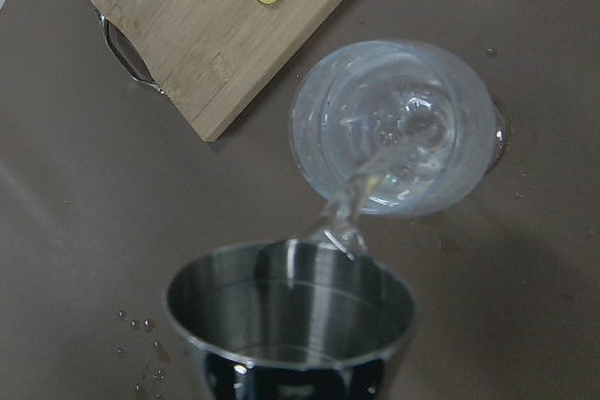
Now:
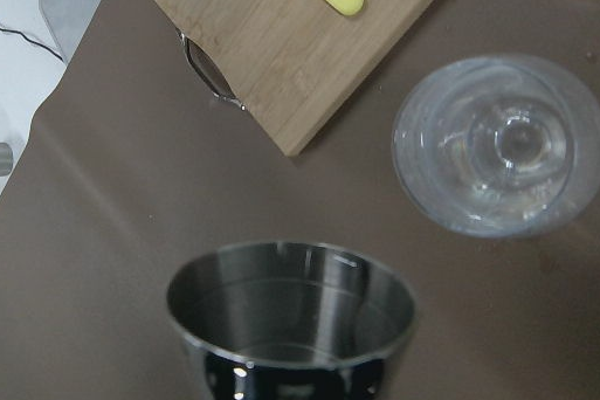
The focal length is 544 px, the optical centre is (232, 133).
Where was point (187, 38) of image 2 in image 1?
[107, 19]
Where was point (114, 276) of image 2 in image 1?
[27, 264]
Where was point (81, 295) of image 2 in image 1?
out of view
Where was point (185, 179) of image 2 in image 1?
[103, 165]
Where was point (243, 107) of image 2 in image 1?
[162, 91]
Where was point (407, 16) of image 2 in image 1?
[323, 8]
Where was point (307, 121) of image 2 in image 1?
[225, 107]
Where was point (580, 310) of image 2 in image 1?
[472, 290]
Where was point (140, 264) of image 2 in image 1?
[55, 252]
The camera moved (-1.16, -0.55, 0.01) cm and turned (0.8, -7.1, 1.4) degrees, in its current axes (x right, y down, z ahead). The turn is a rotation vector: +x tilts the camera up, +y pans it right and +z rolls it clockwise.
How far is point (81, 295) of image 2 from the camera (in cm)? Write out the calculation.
In image 1: out of view, so can't triangulate
Estimated depth ≈ 63.4 cm
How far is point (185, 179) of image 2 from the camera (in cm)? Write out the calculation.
In image 1: (103, 165)
Lens distortion: small
Without the rotation = (103, 165) rotated by (-0.8, 7.1, -1.4) degrees = (173, 174)
Disparity in x = 173 - 185 = -12 px
Pixels from centre = 173 - 232 = -59 px
Depth = (focal length × move right - pixels from centre × move ahead) / disparity = (544 × (-1.16) - (-59) × 0.01) / (-12) = (-631.04 - (-0.59)) / (-12) = -630.45 / (-12) = 52.5 cm
